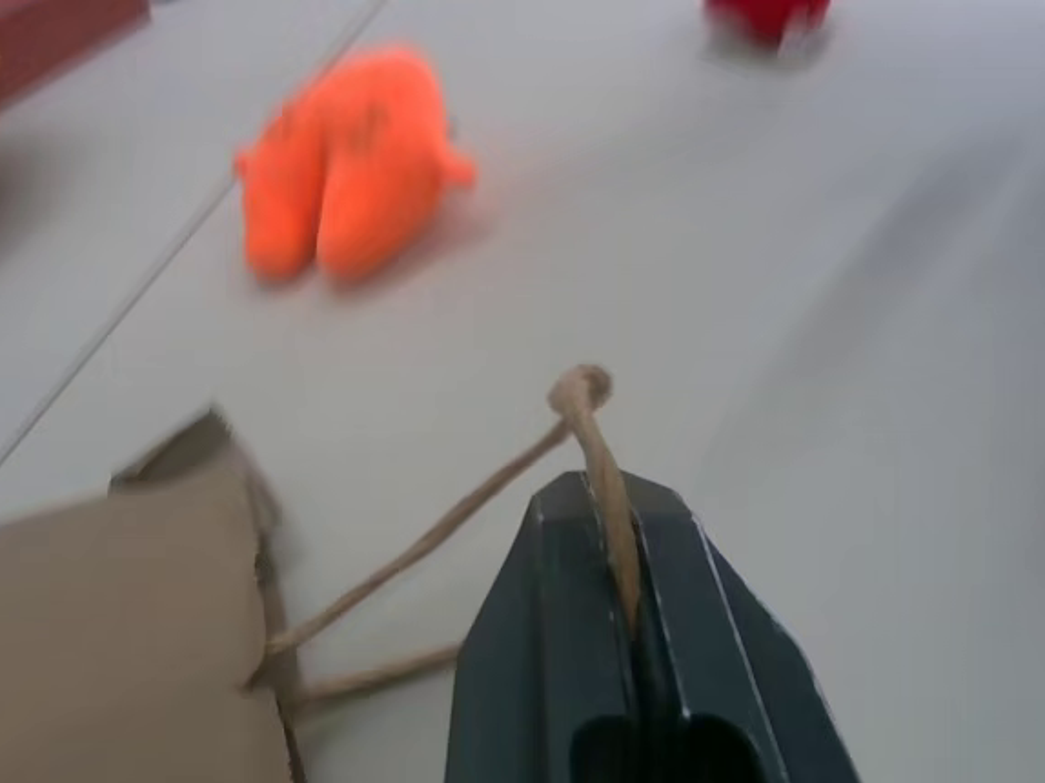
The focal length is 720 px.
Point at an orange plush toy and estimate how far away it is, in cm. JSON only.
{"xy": [346, 177], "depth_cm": 25.1}
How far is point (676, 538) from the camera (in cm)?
7.1
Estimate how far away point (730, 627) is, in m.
0.063
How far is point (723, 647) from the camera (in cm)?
6.2
